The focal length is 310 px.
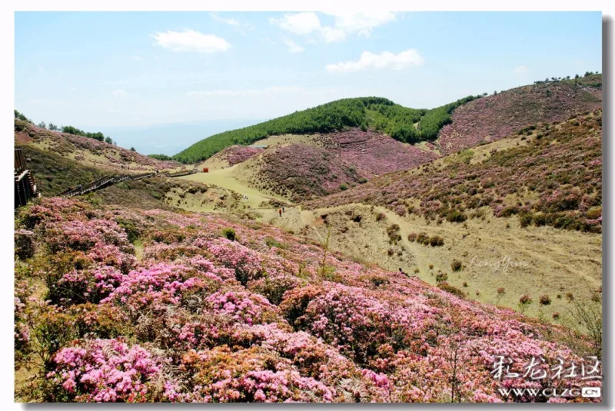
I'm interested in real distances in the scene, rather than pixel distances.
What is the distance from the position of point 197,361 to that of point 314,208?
113 feet

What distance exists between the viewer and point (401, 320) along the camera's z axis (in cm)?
820

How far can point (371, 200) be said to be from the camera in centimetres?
3516

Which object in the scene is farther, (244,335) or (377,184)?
(377,184)

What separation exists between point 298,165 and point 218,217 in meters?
40.4

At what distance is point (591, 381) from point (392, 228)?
2039cm

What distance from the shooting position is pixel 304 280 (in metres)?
10.6

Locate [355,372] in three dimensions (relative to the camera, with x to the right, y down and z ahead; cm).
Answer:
(93, 326, 612)

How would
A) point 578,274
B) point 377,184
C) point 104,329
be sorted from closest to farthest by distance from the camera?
point 104,329 < point 578,274 < point 377,184

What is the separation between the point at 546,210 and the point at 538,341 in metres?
15.2

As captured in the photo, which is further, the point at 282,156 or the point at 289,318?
the point at 282,156

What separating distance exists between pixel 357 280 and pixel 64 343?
9549mm

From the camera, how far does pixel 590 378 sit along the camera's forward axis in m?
6.43

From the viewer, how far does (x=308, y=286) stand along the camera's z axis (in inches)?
360

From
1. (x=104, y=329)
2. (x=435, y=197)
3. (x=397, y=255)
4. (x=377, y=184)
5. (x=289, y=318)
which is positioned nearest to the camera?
(x=104, y=329)

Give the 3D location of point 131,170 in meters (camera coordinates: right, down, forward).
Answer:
(-33.69, -6.64, 60.34)

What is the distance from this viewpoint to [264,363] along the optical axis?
18.3 ft

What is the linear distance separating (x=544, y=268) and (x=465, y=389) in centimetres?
1349

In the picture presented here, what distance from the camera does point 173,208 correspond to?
34.5m

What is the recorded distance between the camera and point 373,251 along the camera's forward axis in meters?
25.0

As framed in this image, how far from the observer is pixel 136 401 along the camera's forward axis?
4.97 meters

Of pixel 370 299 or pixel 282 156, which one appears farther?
pixel 282 156

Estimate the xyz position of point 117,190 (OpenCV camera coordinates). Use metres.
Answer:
(-23.59, -1.81, 39.00)
